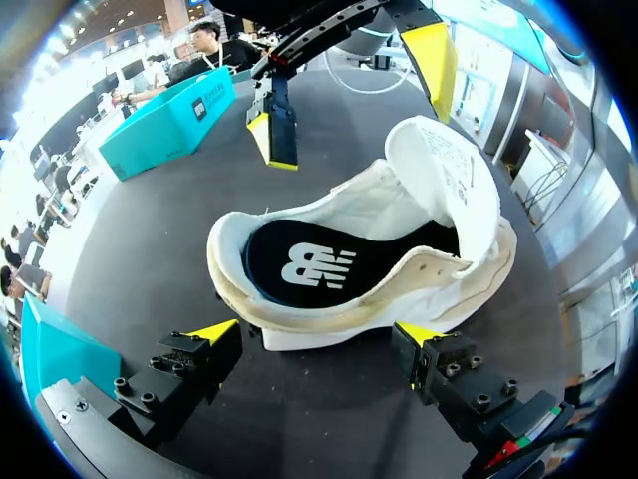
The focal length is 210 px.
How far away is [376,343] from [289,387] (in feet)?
0.288

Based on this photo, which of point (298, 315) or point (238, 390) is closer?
point (298, 315)

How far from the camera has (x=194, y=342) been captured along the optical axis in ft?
0.213

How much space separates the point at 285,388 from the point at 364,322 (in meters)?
0.108

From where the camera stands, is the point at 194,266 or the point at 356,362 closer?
the point at 356,362

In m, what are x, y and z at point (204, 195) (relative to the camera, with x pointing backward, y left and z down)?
(-0.293, 0.177, -0.078)

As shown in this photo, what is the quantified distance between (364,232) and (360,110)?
407mm

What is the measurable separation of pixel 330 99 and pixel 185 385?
23.69 inches

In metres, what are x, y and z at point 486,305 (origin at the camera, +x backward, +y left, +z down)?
(-0.172, -0.190, 0.069)

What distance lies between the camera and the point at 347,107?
0.425 meters

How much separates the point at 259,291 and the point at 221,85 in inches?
25.72

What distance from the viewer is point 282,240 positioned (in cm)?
12.6

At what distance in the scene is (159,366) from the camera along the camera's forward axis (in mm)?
49

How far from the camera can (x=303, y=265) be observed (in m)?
0.130

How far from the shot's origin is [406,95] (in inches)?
19.18

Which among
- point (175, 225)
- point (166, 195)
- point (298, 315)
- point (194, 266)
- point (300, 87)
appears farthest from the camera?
point (300, 87)

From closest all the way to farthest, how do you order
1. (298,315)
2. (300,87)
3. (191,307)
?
(298,315), (191,307), (300,87)

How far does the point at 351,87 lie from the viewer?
524mm

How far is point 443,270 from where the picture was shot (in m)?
0.099

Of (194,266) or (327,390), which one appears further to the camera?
(194,266)

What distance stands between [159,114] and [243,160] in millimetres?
227

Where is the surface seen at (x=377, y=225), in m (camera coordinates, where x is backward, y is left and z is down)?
(-0.148, -0.043, -0.014)

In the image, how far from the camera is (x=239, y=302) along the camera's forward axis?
99 mm
